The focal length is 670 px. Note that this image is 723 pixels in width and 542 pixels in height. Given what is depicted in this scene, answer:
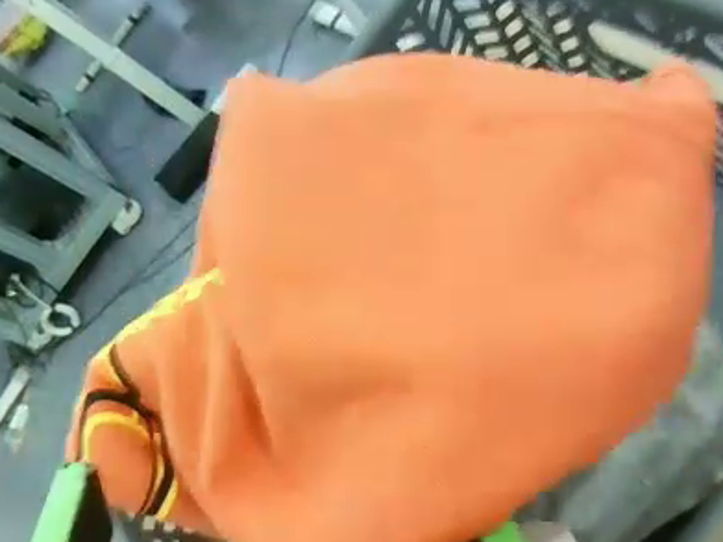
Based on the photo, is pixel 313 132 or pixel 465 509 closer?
pixel 465 509

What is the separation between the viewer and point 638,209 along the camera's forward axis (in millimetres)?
129

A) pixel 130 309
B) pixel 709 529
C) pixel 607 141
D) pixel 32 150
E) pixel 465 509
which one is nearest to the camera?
pixel 465 509

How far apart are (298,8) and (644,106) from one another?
81.87 inches

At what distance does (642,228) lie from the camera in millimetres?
128

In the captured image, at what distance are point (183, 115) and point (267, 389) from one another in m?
1.94

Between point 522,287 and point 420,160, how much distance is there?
0.109 ft

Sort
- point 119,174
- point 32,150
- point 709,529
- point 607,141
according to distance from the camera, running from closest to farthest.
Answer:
point 607,141
point 709,529
point 32,150
point 119,174

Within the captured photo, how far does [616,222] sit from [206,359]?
0.293 ft

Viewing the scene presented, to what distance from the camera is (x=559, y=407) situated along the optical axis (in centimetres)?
11.6

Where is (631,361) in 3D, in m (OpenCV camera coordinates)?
(0.051, 0.017, 0.120)

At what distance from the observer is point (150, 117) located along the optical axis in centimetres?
224.9

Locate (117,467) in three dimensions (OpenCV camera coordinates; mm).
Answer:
(-66, 54, 171)

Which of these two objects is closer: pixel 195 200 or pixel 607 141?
pixel 607 141

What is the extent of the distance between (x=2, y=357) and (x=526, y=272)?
2.48 m

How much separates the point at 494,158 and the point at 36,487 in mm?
2104

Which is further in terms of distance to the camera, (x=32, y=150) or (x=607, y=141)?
(x=32, y=150)

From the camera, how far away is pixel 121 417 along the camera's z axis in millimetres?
174

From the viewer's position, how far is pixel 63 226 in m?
1.97

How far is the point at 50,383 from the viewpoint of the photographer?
1.99 m

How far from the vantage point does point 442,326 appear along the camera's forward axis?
0.393ft

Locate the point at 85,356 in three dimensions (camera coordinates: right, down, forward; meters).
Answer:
(-0.841, 0.257, 1.932)

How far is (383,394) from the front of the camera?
120 mm
